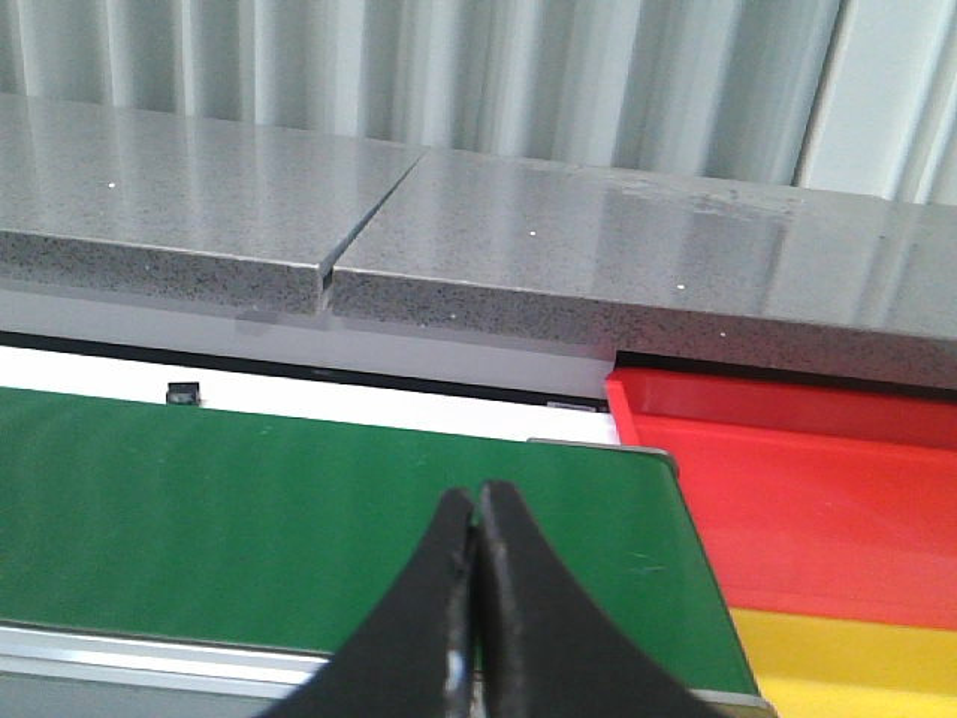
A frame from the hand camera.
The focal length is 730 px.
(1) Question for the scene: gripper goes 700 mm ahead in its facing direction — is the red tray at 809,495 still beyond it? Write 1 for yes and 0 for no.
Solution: 0
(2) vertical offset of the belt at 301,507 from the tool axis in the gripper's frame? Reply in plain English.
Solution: The TCP, moving up or down in the end effector's frame to center on the belt at 301,507, needs to go 106 mm down.
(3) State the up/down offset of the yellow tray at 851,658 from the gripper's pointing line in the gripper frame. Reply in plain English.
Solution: Looks like 185 mm down.
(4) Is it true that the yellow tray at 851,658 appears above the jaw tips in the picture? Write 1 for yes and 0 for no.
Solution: 0.
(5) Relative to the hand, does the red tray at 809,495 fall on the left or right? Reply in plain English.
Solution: Right, that's it.
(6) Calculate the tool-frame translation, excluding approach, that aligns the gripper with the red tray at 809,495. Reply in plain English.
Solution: Go 214 mm to the right and 193 mm down.
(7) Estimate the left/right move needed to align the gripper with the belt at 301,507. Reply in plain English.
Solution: Something like 78 mm to the left.
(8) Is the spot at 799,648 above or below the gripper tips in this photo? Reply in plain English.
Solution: In the photo, the spot at 799,648 is below the gripper tips.
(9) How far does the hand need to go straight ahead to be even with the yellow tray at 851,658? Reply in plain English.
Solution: 172 mm in the pointing direction.
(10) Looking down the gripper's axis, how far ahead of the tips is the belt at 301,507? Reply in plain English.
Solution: 171 mm from the fingertips.
